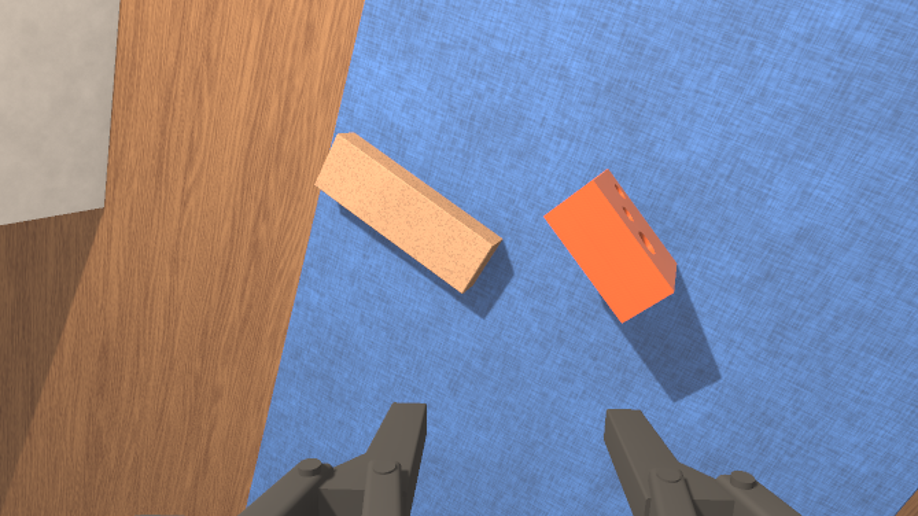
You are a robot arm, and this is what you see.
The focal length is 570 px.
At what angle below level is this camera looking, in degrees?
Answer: approximately 64°
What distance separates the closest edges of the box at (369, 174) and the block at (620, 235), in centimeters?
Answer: approximately 6.3 centimeters
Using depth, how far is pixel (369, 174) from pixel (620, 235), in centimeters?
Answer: approximately 22.2 centimeters
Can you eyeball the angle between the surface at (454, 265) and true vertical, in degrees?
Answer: approximately 90°
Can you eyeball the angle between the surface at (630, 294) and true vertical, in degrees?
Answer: approximately 90°
